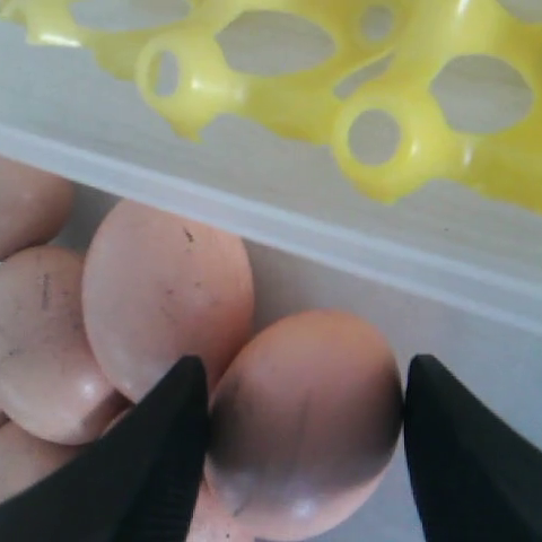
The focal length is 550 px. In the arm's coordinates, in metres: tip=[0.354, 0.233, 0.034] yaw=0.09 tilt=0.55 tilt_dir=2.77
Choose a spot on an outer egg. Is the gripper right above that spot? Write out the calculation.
Outer egg: pixel (300, 418)
Going straight down, the gripper lands at: (308, 395)
Error right in the image ≈ 0.005 m
Error up in the image ≈ 0.000 m
Image right, in the arm's axes = (cos(yaw), sin(yaw)) = (cos(0.09), sin(0.09)) = (0.996, 0.090)
Image up, in the arm's axes = (-sin(yaw), cos(yaw)) = (-0.090, 0.996)
Move = error right × image right + error up × image up = 0.005 × (0.996, 0.090) + 0.000 × (-0.090, 0.996) = (0.005, 0.000) m
Target = tip + move = (0.354, 0.233) + (0.005, 0.000) = (0.359, 0.233) m
Distance to move = √(0.005² + 0.000²) = 0.005 m
Lined up (within 0.02 m)? 0.005 < 0.02, so yes
